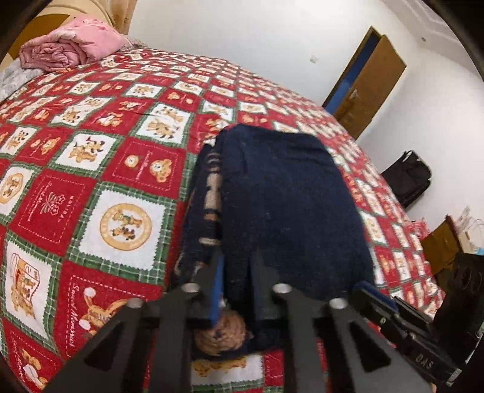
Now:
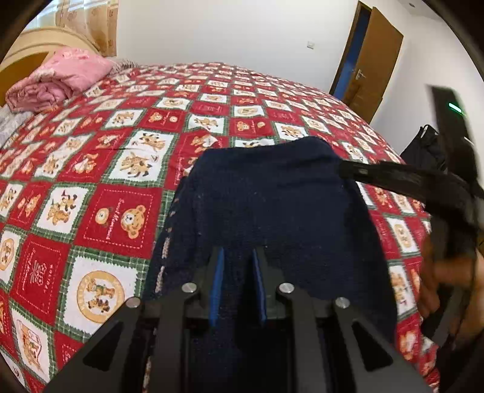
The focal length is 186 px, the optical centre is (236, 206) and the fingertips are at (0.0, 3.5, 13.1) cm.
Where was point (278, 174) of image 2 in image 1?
[288, 151]
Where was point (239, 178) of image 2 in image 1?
[262, 147]
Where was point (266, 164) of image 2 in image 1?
[280, 143]
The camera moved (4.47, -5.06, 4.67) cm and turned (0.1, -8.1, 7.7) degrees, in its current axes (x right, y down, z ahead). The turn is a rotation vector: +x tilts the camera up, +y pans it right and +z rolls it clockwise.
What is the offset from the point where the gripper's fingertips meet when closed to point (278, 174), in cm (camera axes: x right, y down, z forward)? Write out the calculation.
Match in image 1: (288, 151)
Lens distortion: too large to triangulate
Depth: about 17.8 cm
Right of the camera: about 4.2 cm
Down from the camera: about -3.2 cm
Offset = (right, down, depth) - fingertips = (4.2, -3.2, 17.8) - (0.0, 3.5, 13.1) = (4.2, -6.7, 4.7) cm
Between the fingers? no
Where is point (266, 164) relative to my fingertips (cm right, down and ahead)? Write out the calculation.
Match in image 1: (280, 143)
Lens distortion: too large to triangulate
Depth: about 18.3 cm
Right of the camera: about 3.0 cm
Down from the camera: about -4.3 cm
Offset = (right, down, depth) - fingertips = (3.0, -4.3, 18.3) - (0.0, 3.5, 13.1) = (3.0, -7.8, 5.2) cm
Between the fingers? no
